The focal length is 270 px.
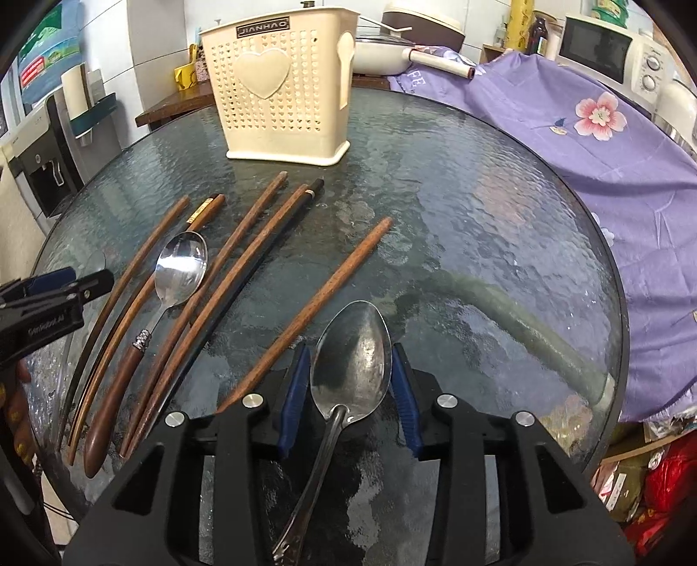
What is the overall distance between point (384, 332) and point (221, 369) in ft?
0.285

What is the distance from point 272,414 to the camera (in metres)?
0.072

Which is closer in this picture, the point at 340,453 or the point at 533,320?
the point at 340,453

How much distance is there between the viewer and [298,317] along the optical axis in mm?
140

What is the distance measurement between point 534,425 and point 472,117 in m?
0.542

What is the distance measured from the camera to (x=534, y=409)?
112mm

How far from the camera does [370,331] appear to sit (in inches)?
4.47

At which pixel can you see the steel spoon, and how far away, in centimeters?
(351,362), 11.0 centimeters

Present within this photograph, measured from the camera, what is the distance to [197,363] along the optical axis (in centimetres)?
12.5

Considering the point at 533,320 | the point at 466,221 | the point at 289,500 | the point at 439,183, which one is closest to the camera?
the point at 289,500

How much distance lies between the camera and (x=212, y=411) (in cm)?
11.1

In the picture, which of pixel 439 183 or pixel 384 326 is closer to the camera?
pixel 384 326

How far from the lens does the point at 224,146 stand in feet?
0.943

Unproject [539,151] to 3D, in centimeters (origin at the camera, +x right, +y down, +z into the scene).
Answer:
(42.3, -28.6, 42.8)

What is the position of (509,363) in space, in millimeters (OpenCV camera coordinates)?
(93, 48, 130)

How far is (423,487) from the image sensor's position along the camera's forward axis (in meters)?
0.092

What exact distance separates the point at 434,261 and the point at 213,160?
26.8 cm

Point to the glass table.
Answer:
[479, 209]

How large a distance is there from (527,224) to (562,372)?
143 mm
